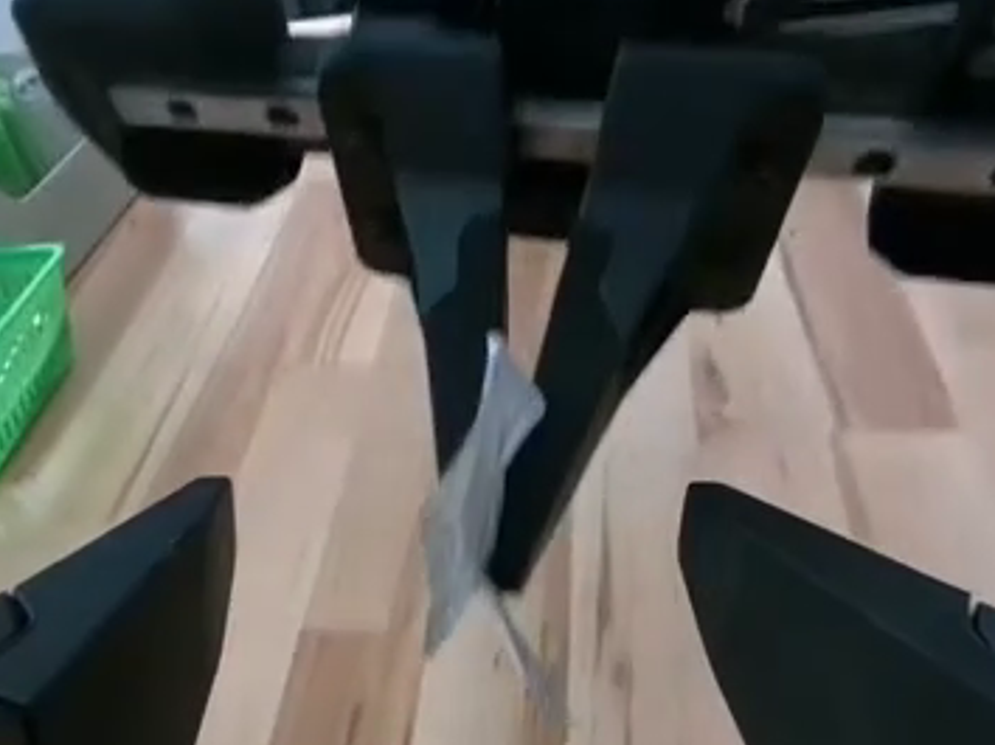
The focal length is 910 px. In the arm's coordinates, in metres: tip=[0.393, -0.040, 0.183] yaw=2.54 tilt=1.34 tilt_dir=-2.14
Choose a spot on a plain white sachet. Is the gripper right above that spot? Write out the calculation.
Plain white sachet: at (470, 487)
Where the gripper would land: (468, 572)
Error right in the picture ≈ 0.002 m
Error up in the picture ≈ 0.008 m
Picture right, in the arm's axes = (cos(yaw), sin(yaw)) = (cos(2.54), sin(2.54)) = (-0.824, 0.566)
Picture up, in the arm's axes = (-sin(yaw), cos(yaw)) = (-0.566, -0.824)
Move = error right × picture right + error up × picture up = 0.002 × (-0.824, 0.566) + 0.008 × (-0.566, -0.824) = (-0.006, -0.005) m
Target = tip + move = (0.393, -0.040) + (-0.006, -0.005) = (0.387, -0.045) m
Length of the move = √((-0.006)² + (-0.005)²) = 0.008 m
Lined up (within 0.02 m)? 0.008 < 0.02, so yes
